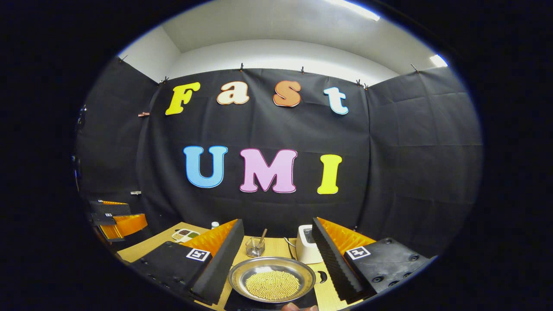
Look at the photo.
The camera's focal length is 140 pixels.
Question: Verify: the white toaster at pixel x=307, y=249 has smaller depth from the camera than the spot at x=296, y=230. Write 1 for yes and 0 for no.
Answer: 1

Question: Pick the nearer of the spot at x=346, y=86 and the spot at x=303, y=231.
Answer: The spot at x=303, y=231

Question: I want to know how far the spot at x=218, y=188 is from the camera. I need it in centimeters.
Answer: 90.4 cm

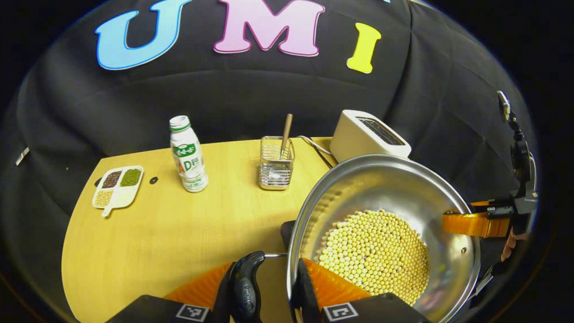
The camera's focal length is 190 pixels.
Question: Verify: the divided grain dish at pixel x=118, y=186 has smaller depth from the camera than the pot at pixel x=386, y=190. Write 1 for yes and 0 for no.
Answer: 0

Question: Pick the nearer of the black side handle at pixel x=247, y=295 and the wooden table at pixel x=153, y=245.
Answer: The black side handle

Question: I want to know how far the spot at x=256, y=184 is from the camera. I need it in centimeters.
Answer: 43.4 cm

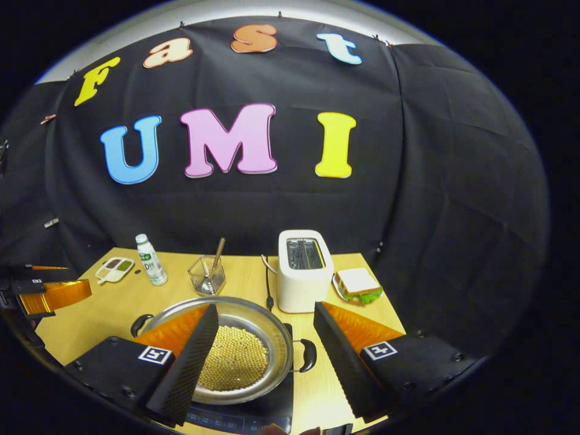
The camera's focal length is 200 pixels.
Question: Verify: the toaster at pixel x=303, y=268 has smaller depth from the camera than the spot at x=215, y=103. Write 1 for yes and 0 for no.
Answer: 1

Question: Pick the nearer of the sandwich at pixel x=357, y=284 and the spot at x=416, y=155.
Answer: The sandwich at pixel x=357, y=284

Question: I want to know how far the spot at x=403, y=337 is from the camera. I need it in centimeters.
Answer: 6.9 cm

